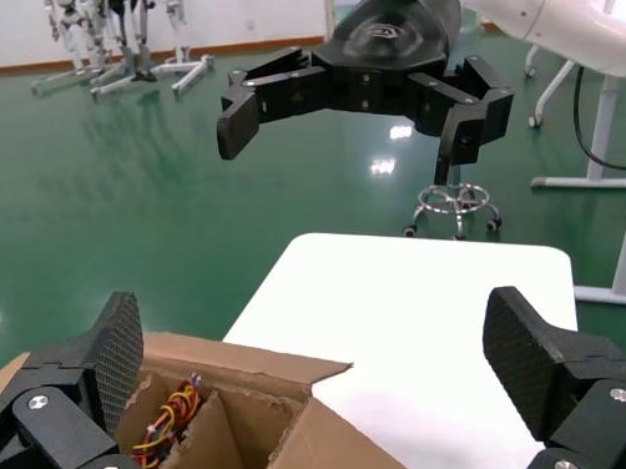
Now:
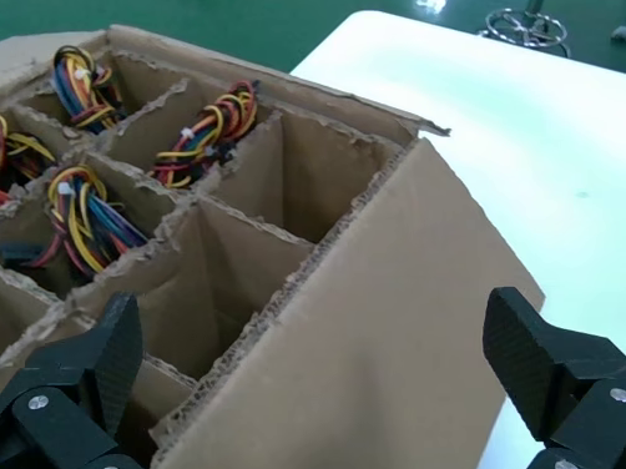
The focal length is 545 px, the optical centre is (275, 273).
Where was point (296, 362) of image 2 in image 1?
out of view
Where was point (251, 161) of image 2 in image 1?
[200, 435]
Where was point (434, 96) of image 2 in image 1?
[368, 299]
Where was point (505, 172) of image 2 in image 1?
[436, 355]
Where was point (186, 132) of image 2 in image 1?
[150, 428]
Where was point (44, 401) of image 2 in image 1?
on the gripper
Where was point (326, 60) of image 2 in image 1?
[275, 286]
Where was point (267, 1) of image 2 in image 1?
[232, 216]
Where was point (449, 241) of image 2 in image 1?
out of view
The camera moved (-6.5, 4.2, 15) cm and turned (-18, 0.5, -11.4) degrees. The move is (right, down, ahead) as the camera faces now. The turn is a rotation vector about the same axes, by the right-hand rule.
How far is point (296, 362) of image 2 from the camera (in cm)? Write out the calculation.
Match in image 1: out of view, so can't triangulate
Estimated depth ~ 22.8 cm
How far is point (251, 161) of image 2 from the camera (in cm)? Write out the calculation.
Match in image 1: (200, 435)
Lens distortion: small
Corrected for the turn = (200, 435) rotated by (18, -0.5, 11.4) degrees = (185, 243)
Disparity in y = 243 - 161 = 82 px
Pixels from centre = 243 - 273 = -30 px
Depth = (focal length * move down - pixels from centre * move ahead) / disparity = (545 * 4.2 - (-30) * 15) / 82 = (2289 - (-450)) / 82 = 2739 / 82 = 33.4 cm
